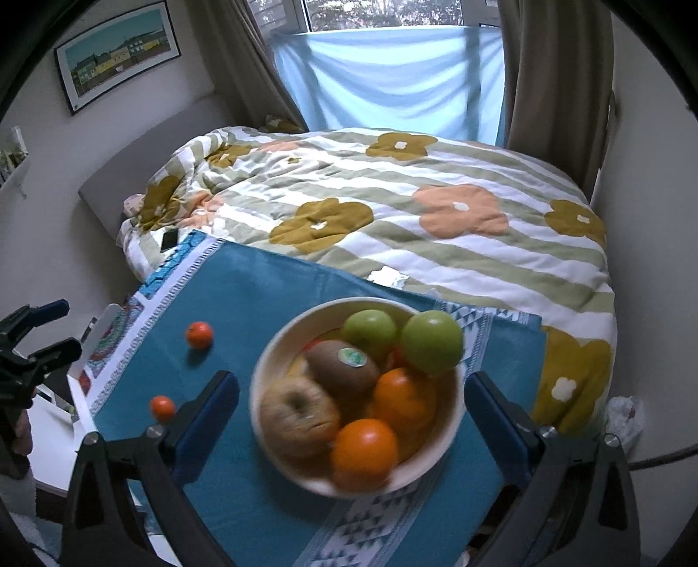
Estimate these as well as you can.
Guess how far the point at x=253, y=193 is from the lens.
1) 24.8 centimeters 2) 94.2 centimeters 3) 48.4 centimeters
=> 2) 94.2 centimeters
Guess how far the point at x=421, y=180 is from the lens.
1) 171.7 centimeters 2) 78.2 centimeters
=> 2) 78.2 centimeters
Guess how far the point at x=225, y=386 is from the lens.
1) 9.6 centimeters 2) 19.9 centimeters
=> 1) 9.6 centimeters
